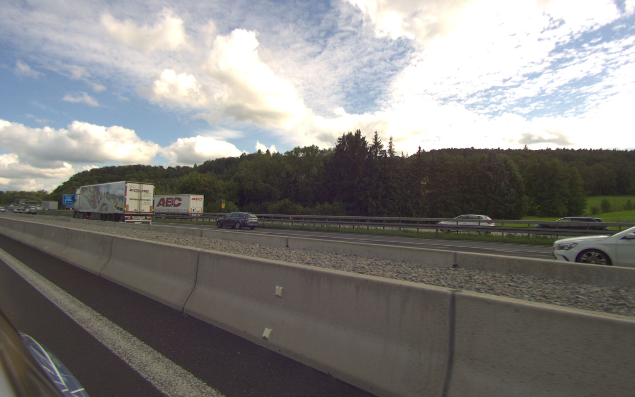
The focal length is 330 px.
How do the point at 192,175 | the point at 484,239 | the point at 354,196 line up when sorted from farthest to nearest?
1. the point at 192,175
2. the point at 354,196
3. the point at 484,239

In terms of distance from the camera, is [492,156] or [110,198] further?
[492,156]

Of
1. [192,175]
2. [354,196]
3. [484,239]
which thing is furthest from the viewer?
[192,175]

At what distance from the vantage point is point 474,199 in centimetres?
7396

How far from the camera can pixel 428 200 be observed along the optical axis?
2809 inches

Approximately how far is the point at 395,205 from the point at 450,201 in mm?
12024

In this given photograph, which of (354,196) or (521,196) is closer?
(354,196)

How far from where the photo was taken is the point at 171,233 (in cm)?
1035

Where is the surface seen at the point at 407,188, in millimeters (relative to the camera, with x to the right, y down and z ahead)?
(20346, -1950, 70597)

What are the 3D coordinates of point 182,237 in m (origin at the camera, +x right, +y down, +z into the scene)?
(-3.43, 1.02, 8.71)

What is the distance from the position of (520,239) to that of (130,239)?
19.7 m

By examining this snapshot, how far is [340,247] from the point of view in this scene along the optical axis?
14.1 meters

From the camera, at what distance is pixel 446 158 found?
244 ft

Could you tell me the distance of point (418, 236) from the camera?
74.6 ft

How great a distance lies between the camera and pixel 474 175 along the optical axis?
73.4 m

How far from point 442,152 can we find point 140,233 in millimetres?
73469

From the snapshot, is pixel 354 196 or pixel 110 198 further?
pixel 354 196

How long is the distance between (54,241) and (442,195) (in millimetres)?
73160

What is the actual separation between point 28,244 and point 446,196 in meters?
70.6

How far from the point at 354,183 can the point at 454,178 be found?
23.5 m

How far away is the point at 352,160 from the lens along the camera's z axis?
7031cm

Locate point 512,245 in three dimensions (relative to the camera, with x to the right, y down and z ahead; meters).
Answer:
(10.71, 2.52, 17.68)

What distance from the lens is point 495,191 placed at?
75608 millimetres
